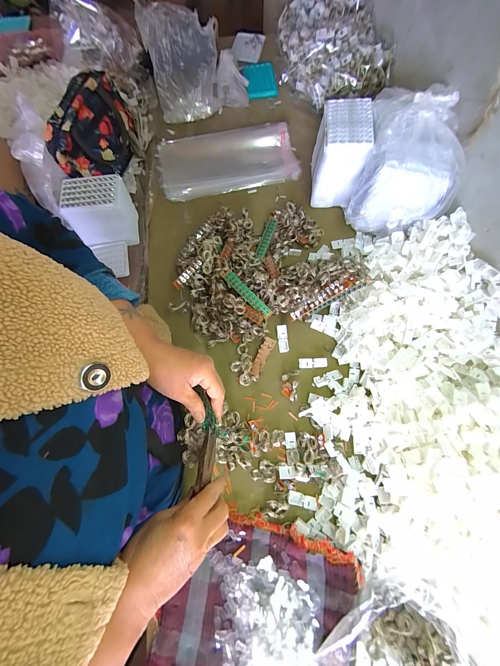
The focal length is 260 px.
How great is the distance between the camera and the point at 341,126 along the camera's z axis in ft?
1.616

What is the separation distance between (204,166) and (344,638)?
2.963 feet

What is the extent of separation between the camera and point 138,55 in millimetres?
731

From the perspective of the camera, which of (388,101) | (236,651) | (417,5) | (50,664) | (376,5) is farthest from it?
(376,5)

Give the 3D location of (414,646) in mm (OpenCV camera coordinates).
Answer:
(232, 441, 362)

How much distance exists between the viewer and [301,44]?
67.0cm

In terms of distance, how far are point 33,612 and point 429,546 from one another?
49.7 cm

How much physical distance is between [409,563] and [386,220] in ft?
2.001

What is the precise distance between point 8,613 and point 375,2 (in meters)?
1.253

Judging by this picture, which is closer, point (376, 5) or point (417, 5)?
point (417, 5)

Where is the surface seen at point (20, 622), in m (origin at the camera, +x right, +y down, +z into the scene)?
(-0.137, 0.172, 0.153)

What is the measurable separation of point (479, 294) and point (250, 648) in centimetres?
67.7

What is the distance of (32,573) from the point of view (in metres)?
0.162

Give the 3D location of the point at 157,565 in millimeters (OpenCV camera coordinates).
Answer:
(-89, 225, 248)

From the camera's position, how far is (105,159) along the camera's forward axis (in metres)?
0.634

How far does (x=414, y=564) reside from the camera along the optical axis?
1.298 ft

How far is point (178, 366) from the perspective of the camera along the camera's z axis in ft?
1.003

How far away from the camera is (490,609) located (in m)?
0.365

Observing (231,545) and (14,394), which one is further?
(231,545)

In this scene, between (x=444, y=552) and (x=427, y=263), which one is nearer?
(x=444, y=552)

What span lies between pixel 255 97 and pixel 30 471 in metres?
0.948

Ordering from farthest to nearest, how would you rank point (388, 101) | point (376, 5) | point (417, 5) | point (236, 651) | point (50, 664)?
1. point (376, 5)
2. point (417, 5)
3. point (388, 101)
4. point (236, 651)
5. point (50, 664)

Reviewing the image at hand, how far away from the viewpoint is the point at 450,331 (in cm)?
47.7
